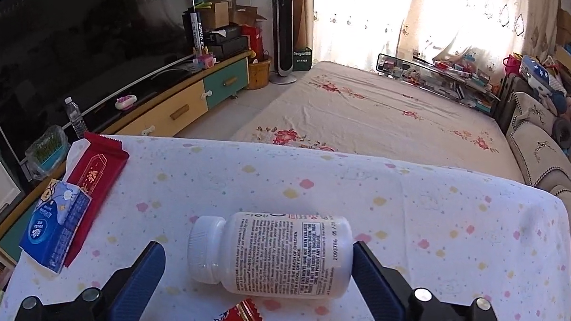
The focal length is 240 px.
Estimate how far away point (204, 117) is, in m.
1.646
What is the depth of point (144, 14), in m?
1.139
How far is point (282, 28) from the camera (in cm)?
180.4
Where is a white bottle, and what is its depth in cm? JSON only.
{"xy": [270, 257], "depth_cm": 11.0}
